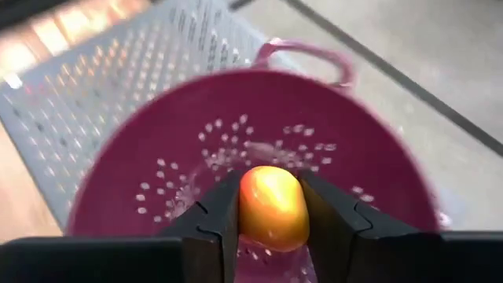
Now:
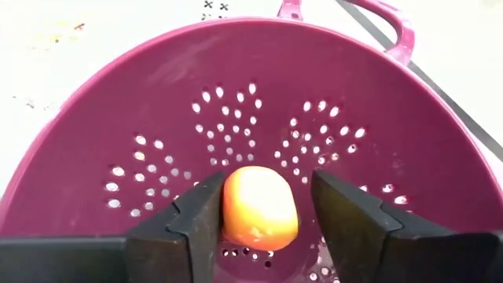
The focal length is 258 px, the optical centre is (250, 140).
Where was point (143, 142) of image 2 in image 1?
[163, 164]
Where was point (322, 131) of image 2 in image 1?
[301, 147]
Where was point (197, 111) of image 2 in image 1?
[202, 139]
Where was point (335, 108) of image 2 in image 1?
[309, 130]
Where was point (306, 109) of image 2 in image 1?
[287, 132]
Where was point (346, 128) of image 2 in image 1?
[318, 144]
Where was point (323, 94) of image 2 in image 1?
[297, 121]
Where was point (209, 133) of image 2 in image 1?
[213, 155]
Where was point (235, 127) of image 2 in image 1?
[233, 150]
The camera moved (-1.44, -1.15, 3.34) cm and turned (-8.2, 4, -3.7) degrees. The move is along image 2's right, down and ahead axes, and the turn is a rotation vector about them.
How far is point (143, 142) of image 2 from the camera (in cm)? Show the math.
Same point in image 1: (163, 164)
Lens distortion: small
Corrected for the turn = (163, 164) rotated by (8.2, -4, 3.7) degrees = (142, 121)
Disparity in y = 121 - 142 = -21 px
Pixels from centre = 121 - 140 = -19 px
Depth = (focal length * move down - pixels from centre * move ahead) / disparity = (258 * (-1.15) - (-19) * 3.34) / (-21) = (-296.7 - (-63.46)) / (-21) = -233.24 / (-21) = 11.1 cm
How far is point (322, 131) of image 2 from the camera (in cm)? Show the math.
Same point in image 1: (301, 147)
Lens distortion: small
Corrected for the turn = (301, 147) rotated by (8.2, -4, 3.7) degrees = (283, 113)
Disparity in x = 283 - 322 = -39 px
Pixels from centre = 283 - 250 = 33 px
Depth = (focal length * move right - pixels from centre * move ahead) / disparity = (258 * (-1.44) - 33 * 3.34) / (-39) = (-371.52 - 110.22) / (-39) = -481.74 / (-39) = 12.4 cm
